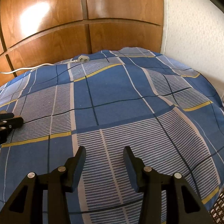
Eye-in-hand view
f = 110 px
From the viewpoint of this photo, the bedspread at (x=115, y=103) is 18.4cm away.
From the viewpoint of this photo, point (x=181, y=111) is 15.1cm away.
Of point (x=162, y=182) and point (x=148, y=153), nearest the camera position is point (x=162, y=182).
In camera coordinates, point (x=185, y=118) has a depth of 13.7cm.
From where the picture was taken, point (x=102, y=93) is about 20.4cm away.
